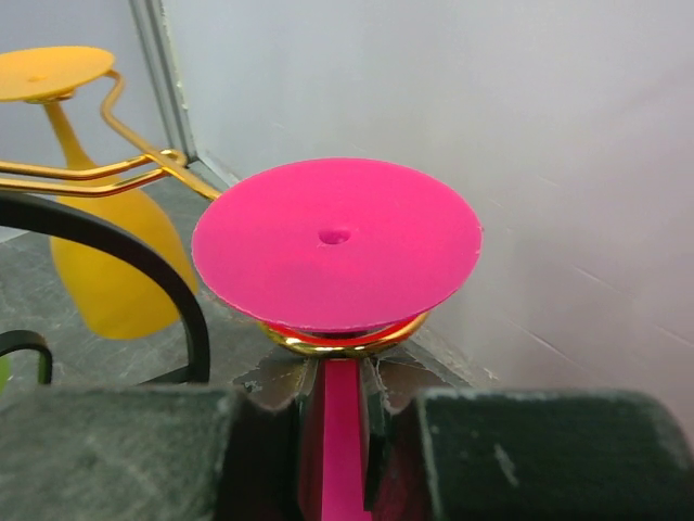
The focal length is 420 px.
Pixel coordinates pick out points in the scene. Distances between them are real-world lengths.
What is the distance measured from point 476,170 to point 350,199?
0.184 meters

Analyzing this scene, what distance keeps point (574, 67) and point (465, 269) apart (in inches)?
6.76

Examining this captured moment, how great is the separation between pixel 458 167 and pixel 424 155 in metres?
0.030

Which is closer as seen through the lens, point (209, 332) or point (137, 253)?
point (137, 253)

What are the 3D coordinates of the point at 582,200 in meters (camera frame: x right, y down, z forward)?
(0.132, -0.034, 0.235)

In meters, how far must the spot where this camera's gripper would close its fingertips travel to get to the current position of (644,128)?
0.171

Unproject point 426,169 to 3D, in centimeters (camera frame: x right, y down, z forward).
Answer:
(5.9, -6.8, 31.2)

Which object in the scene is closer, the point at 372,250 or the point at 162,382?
the point at 372,250

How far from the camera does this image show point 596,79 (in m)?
0.204

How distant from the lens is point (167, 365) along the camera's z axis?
1.273 feet

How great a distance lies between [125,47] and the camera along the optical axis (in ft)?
1.849

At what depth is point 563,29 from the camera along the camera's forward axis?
205mm

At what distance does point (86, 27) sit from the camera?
0.523 metres

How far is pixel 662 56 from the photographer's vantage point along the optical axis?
0.598 feet

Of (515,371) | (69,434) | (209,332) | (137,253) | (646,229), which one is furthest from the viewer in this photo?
(209,332)

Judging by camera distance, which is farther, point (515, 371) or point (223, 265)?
point (515, 371)

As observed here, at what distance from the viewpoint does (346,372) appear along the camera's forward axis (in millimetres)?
96

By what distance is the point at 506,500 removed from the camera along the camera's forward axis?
3.0cm

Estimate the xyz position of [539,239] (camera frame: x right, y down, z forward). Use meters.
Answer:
(0.122, -0.014, 0.266)

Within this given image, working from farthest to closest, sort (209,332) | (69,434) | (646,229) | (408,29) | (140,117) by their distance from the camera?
(140,117) > (209,332) > (408,29) > (646,229) > (69,434)

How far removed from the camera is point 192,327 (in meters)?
0.221

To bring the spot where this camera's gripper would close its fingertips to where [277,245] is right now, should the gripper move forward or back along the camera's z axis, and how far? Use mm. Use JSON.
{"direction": "back", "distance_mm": 43}

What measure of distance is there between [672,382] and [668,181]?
0.121m

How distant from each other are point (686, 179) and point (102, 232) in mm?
256

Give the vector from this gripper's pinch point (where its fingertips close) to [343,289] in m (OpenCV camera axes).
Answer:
(0.001, -0.011, -0.055)

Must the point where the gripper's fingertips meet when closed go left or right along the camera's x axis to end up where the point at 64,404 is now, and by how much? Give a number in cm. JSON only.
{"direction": "left", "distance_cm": 2.1}

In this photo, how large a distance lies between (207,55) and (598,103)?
44.6 cm
